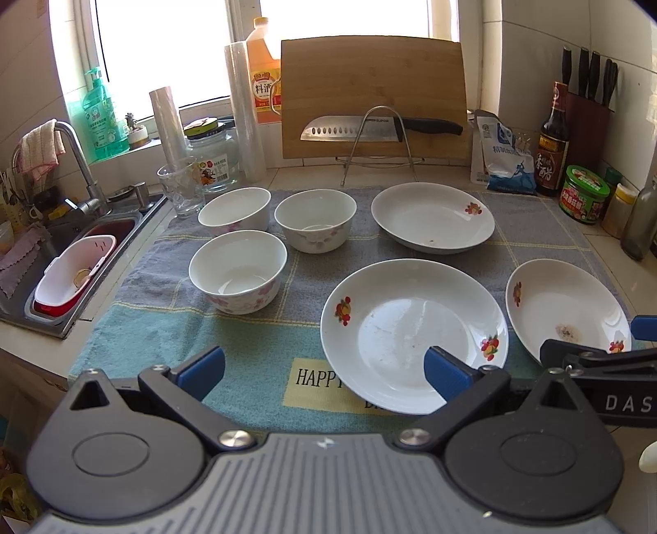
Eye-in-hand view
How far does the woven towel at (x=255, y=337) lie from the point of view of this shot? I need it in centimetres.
30.5 centimetres
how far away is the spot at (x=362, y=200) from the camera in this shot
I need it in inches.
19.5 inches
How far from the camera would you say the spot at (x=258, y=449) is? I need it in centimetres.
5.6 centimetres
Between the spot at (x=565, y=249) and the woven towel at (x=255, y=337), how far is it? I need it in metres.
0.458 metres
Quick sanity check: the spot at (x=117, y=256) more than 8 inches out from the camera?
yes
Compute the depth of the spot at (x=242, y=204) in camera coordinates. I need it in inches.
18.1 inches
